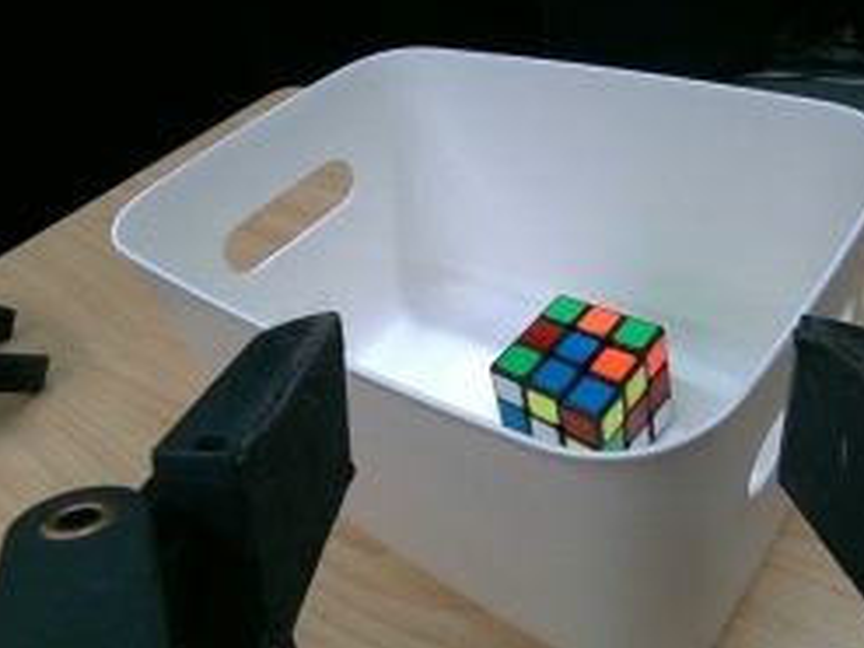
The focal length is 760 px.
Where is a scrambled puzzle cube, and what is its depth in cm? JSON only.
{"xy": [582, 376], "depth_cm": 31.2}
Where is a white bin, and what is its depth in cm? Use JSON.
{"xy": [659, 194], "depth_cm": 34.1}
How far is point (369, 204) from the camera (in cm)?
40.8
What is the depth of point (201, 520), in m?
0.07
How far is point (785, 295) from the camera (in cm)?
32.5
